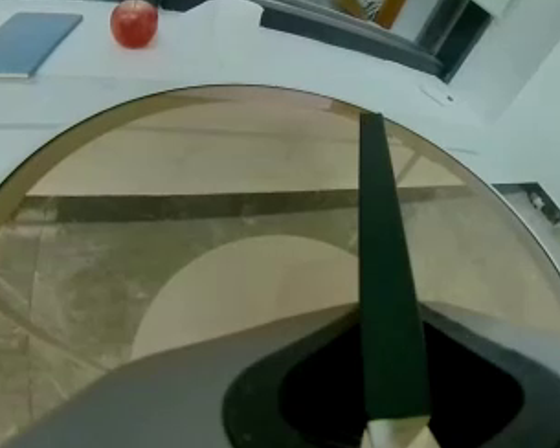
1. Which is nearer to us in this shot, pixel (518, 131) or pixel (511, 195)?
pixel (518, 131)
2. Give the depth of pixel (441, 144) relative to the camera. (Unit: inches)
about 25.8 inches
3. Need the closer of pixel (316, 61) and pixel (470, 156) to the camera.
pixel (316, 61)
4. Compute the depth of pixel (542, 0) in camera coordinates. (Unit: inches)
about 14.0 inches
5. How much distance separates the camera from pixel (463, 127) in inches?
about 23.8 inches
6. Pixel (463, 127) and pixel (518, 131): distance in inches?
about 11.9 inches
